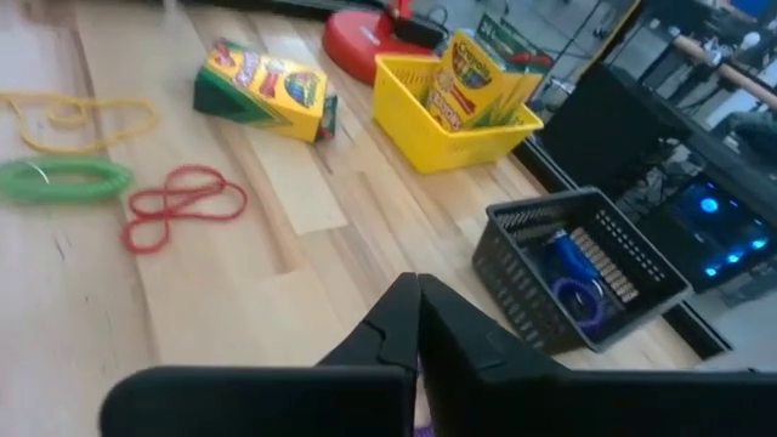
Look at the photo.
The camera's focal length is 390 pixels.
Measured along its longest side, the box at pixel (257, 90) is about 11.2 centimetres.
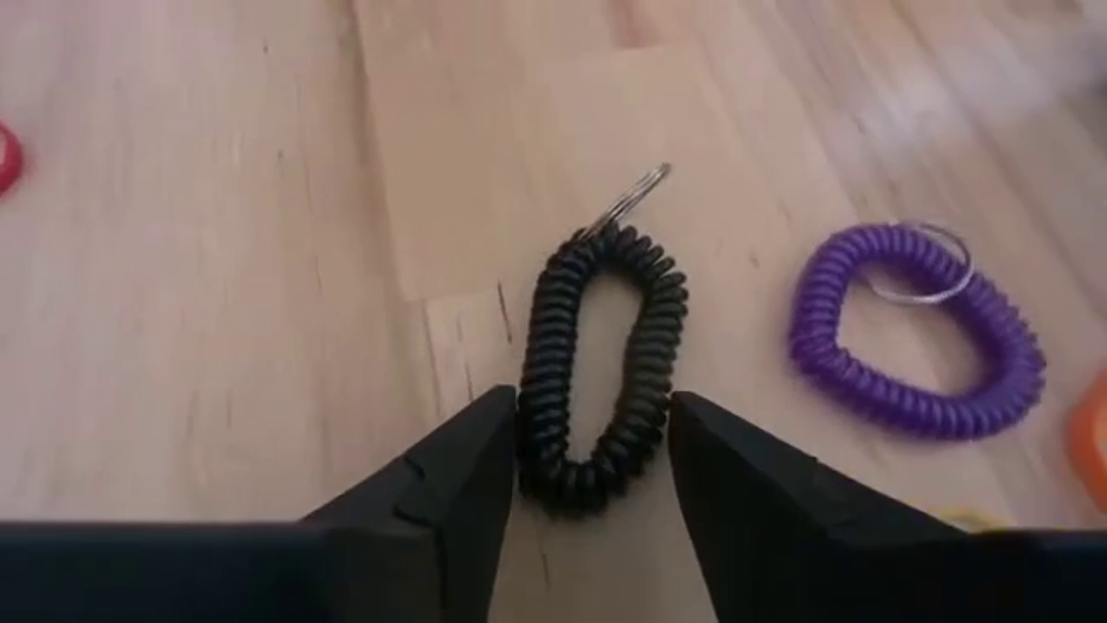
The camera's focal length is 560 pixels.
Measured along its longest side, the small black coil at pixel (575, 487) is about 5.6 centimetres.
